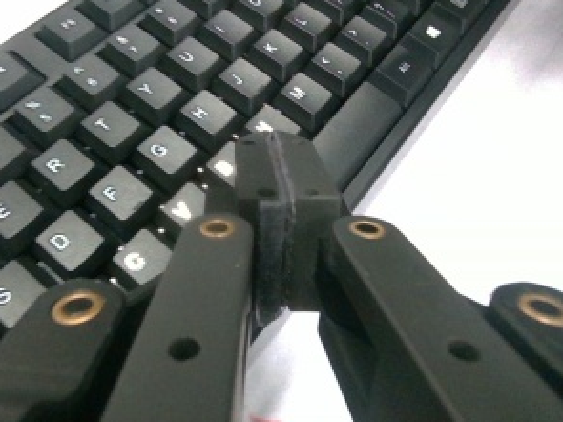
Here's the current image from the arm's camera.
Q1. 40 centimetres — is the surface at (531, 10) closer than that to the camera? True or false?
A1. true

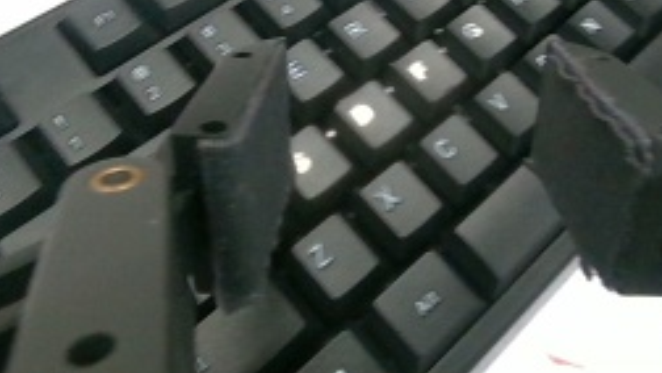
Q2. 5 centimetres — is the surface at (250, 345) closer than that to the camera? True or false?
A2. false

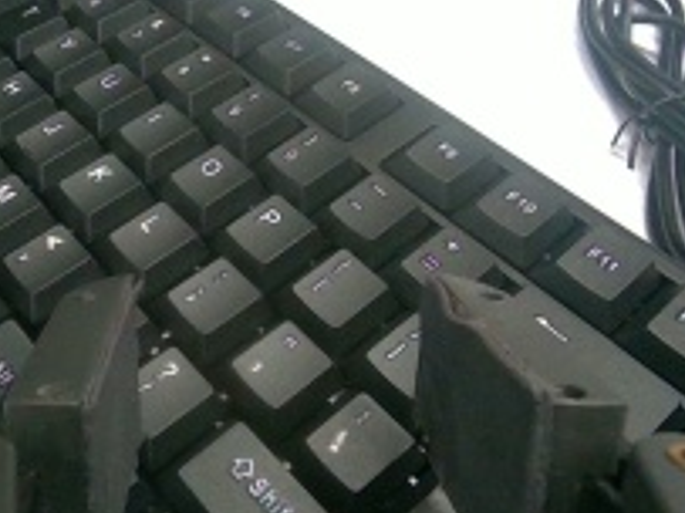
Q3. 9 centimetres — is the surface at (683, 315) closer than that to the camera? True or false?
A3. false

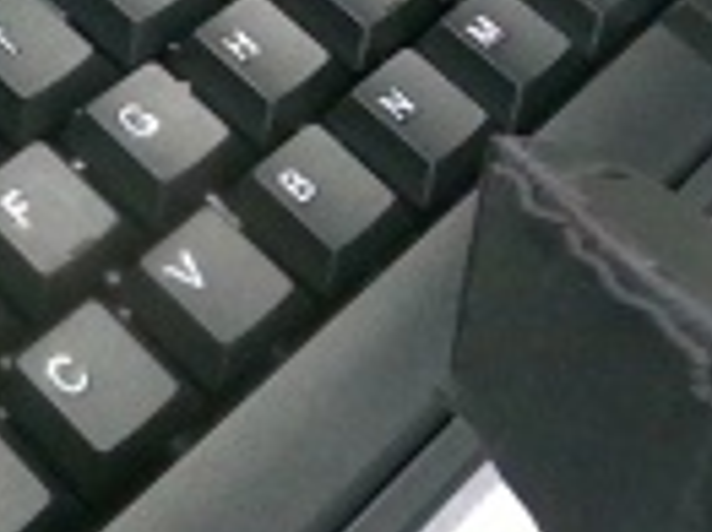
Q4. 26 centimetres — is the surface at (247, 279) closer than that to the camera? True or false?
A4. true

